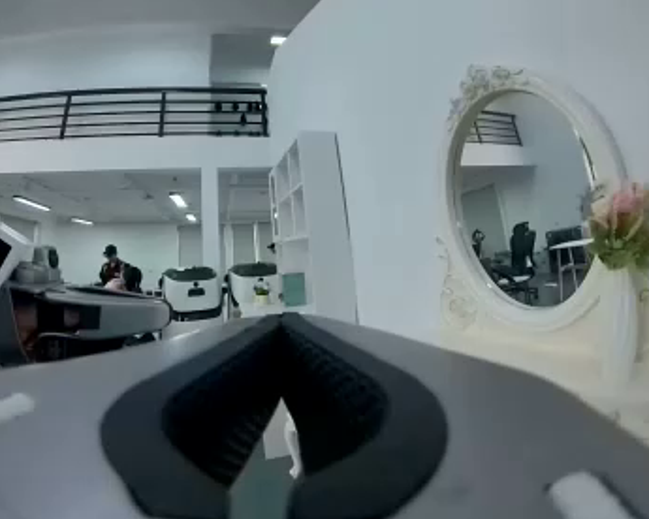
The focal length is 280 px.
From where this photo was taken, how far away is pixel (422,51)?
About 0.85 m from the camera.
what is distance of pixel (215,170) to the camera
About 3.44 m from the camera.
What's the depth of pixel (219,104) in this frame?
About 3.50 m.
Now determine: pixel (204,313) or pixel (320,42), which is farther from the camera?
It's pixel (204,313).
